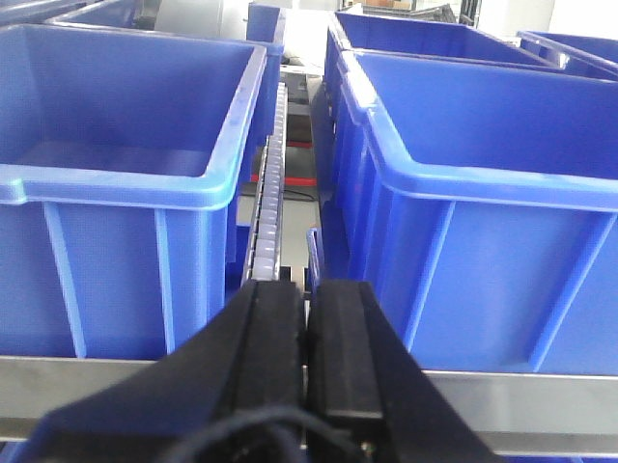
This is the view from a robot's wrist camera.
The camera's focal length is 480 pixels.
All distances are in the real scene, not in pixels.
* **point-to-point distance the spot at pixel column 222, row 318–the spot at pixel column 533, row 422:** 398 millimeters
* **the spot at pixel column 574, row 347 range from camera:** 365 millimeters
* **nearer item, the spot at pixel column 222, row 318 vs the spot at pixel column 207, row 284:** the spot at pixel column 222, row 318
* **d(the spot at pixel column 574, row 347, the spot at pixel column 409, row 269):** 153 millimeters
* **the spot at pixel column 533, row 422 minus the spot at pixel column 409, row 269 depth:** 70 millimeters
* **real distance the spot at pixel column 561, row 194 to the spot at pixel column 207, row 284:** 232 millimeters
